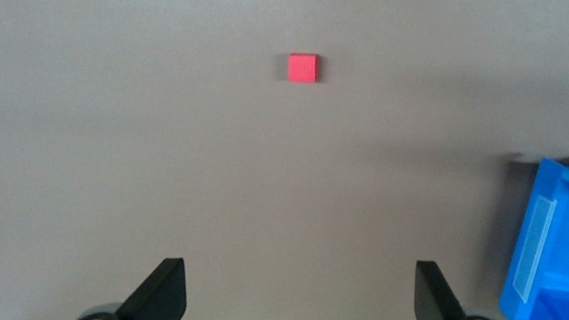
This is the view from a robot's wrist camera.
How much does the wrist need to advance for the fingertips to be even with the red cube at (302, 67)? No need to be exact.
Roughly 353 millimeters

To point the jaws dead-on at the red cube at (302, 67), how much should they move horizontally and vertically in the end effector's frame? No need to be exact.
21 millimeters to the left, 123 millimeters up

